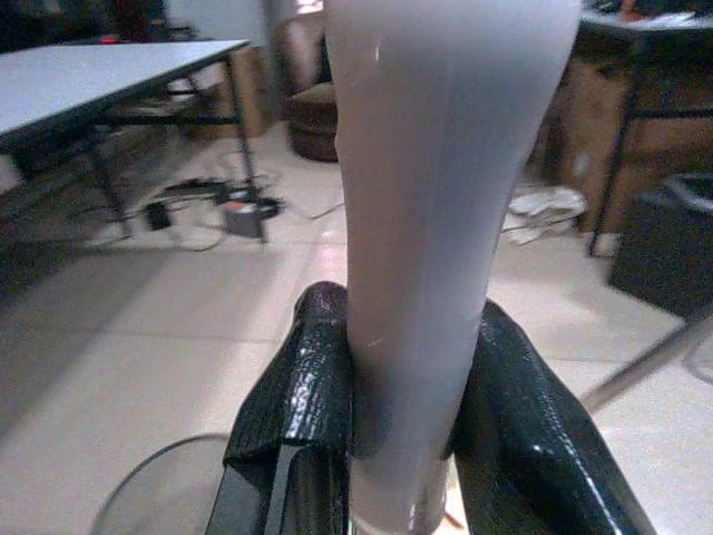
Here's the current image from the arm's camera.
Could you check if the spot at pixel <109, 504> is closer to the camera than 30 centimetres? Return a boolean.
false
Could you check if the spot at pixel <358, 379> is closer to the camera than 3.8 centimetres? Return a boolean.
false
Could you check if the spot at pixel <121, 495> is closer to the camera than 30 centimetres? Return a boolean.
false
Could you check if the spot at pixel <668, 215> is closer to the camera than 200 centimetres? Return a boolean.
true
